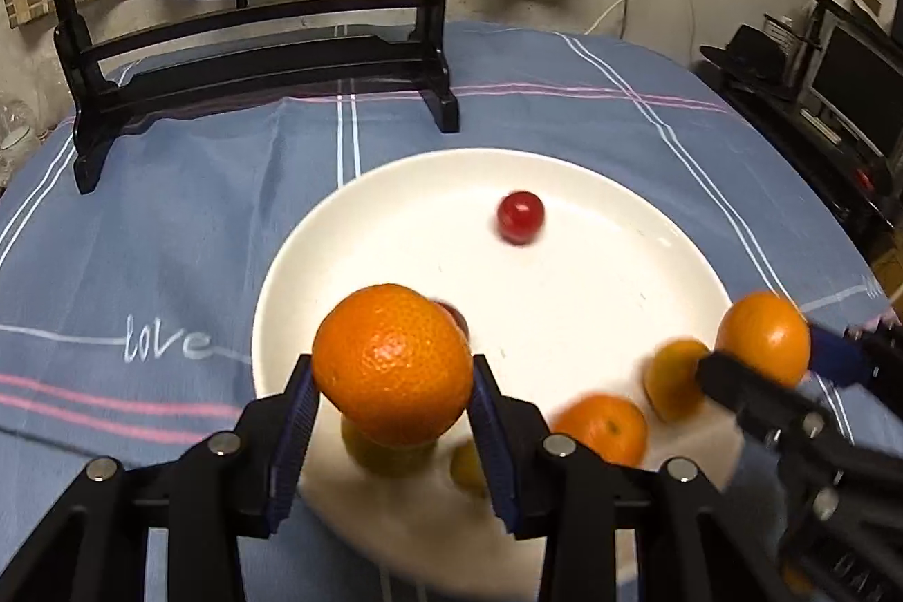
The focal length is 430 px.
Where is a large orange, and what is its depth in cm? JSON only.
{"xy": [391, 358], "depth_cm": 9.5}
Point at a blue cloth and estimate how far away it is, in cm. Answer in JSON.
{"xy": [96, 320], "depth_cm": 21.5}
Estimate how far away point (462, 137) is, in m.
0.351
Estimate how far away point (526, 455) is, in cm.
7.5
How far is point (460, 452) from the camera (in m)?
0.152
